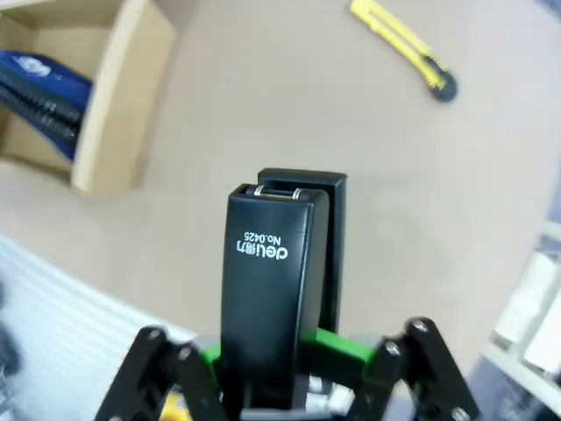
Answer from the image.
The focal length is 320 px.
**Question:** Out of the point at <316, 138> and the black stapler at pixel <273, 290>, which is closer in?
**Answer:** The black stapler at pixel <273, 290>.

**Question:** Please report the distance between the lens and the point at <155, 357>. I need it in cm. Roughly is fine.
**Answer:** Approximately 10 cm.

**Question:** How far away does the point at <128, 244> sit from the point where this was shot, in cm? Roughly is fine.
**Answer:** Approximately 32 cm.

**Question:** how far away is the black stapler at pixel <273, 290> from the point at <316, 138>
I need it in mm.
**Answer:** Approximately 238 mm.

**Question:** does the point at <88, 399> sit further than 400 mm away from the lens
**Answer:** Yes.

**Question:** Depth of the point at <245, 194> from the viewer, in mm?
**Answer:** Approximately 94 mm.

